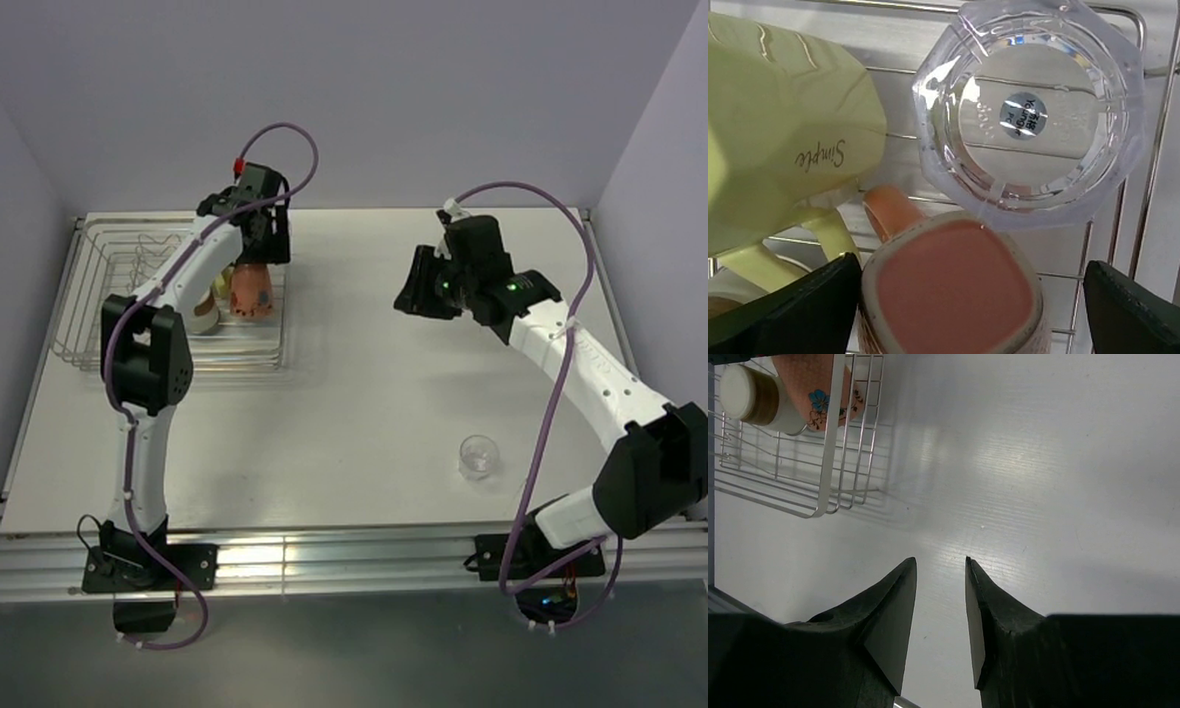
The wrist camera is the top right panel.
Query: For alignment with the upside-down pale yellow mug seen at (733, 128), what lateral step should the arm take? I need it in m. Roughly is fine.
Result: Left 0.06 m
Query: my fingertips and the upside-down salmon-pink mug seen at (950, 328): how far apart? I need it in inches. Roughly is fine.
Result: Approx. 1 in
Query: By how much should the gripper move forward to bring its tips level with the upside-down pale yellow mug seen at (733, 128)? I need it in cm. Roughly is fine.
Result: Approx. 1 cm
